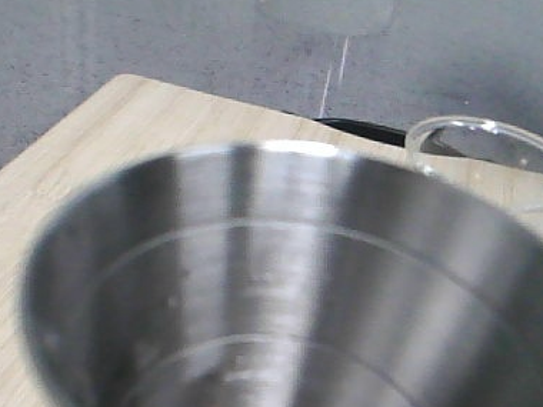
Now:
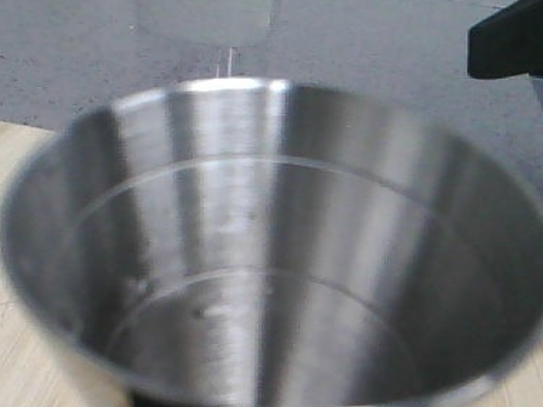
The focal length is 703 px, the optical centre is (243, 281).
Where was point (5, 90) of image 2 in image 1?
[140, 51]
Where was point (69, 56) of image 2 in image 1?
[202, 24]
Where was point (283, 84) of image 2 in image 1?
moved
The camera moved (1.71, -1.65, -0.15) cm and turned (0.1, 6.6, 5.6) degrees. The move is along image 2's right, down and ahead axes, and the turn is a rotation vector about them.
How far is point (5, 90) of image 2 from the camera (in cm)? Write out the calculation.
In image 1: (140, 51)
Lens distortion: small
Corrected for the turn = (140, 51) rotated by (-0.1, -6.6, -5.6) degrees = (33, 62)
Parallax in x = 33 - 5 = 28 px
Pixels from centre = 33 - 243 = -210 px
Depth = (focal length * move right - pixels from centre * move ahead) / parallax = (703 * 1.71 - (-210) * (-0.15)) / 28 = (1202.13 - 31.5) / 28 = 1170.63 / 28 = 41.8 cm
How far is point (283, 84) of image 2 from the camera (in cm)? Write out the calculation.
In image 1: it moved, so can't triangulate
Estimated depth: about 9.5 cm
